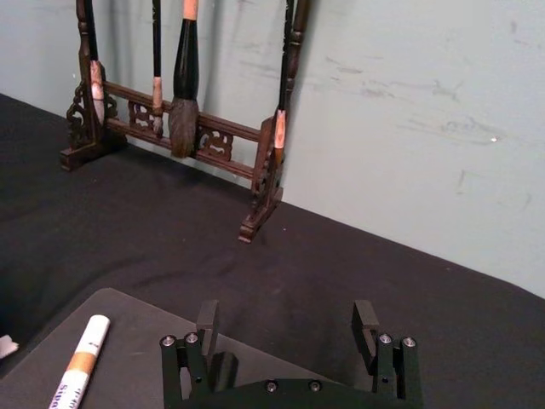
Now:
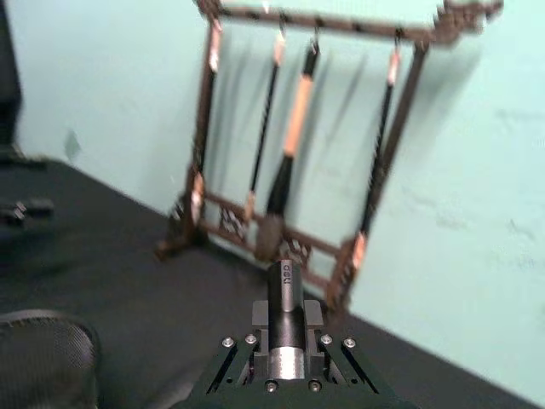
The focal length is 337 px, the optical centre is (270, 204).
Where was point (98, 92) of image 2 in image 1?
out of view
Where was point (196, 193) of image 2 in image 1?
[94, 84]
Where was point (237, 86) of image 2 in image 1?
out of view
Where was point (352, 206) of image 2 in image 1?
[275, 85]
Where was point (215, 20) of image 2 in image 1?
out of view
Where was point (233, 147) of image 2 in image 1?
[134, 26]
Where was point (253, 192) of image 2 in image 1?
[158, 76]
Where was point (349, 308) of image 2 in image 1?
[279, 196]
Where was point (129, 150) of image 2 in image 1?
[9, 43]
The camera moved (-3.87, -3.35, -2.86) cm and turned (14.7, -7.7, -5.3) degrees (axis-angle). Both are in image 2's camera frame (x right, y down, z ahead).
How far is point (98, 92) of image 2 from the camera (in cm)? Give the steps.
Same point in image 1: out of view, so can't triangulate
Estimated depth ≈ 67.5 cm
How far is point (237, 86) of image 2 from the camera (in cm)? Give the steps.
Same point in image 1: out of view, so can't triangulate
Estimated depth ≈ 48.4 cm
